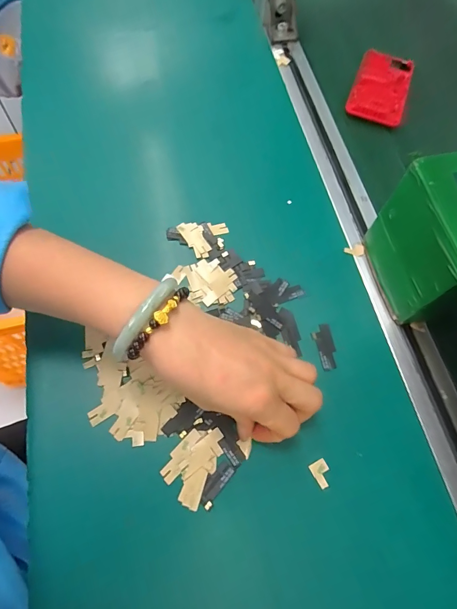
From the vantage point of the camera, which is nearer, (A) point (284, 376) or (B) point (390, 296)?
(A) point (284, 376)

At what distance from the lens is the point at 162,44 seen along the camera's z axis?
3.079ft

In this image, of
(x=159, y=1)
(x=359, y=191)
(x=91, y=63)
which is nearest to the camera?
(x=359, y=191)

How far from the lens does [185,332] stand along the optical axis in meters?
0.232

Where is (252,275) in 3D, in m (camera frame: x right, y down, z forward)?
(0.022, -0.027, 0.339)

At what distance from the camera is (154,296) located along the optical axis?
229mm

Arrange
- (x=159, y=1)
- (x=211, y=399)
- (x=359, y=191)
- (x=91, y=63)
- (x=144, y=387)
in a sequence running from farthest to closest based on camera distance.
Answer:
(x=91, y=63) > (x=159, y=1) > (x=359, y=191) > (x=144, y=387) > (x=211, y=399)

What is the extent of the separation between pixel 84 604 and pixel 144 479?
0.336ft

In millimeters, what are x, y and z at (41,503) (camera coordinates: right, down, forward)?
(-166, 176, 325)

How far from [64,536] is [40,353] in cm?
16.5

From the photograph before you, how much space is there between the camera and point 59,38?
804mm

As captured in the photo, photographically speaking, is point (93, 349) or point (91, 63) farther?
point (91, 63)

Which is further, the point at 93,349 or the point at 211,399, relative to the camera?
the point at 93,349

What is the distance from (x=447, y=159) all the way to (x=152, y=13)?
2.836 feet

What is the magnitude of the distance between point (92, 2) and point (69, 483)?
85.1cm

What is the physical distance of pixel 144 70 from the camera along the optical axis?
102.1 cm

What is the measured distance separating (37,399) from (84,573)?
15.5 cm

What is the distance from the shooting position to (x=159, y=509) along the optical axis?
14.00 inches

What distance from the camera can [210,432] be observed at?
0.284 metres

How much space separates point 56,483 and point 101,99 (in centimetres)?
106.2

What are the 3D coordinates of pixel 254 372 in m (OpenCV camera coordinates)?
(0.017, 0.044, 0.238)

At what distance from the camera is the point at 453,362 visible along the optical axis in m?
0.451

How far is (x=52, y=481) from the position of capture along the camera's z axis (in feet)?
1.089
